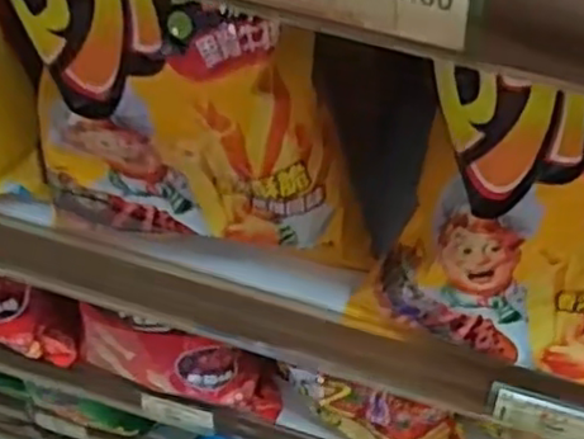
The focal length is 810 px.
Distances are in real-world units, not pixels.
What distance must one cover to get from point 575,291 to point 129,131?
0.170 m

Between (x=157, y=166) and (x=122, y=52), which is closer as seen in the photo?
(x=122, y=52)

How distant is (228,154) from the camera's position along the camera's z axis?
0.308 meters

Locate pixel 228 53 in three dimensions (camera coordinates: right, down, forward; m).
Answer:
(-0.020, -0.054, 0.282)

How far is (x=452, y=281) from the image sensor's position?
288 millimetres

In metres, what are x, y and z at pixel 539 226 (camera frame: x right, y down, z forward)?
(0.082, 0.002, 0.262)

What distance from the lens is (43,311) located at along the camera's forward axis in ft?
1.960

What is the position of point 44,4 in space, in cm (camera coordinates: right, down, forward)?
(-7.9, -6.9, 28.8)

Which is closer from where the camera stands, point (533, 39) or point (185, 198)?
point (533, 39)

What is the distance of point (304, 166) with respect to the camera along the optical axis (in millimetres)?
318

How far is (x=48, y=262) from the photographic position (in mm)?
435

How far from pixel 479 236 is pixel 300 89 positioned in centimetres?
8.4

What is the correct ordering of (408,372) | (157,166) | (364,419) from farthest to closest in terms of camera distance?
(364,419) → (408,372) → (157,166)

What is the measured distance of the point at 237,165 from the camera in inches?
12.35

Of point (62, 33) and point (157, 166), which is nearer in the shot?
point (62, 33)

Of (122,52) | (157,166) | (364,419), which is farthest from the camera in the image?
(364,419)

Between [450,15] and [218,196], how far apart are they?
0.184 metres

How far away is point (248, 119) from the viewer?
295mm

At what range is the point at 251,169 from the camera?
0.313 m

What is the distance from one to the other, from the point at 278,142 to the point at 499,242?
8.9 centimetres

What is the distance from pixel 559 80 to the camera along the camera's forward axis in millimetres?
162

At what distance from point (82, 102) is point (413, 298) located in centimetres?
13.7

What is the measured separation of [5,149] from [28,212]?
38 mm
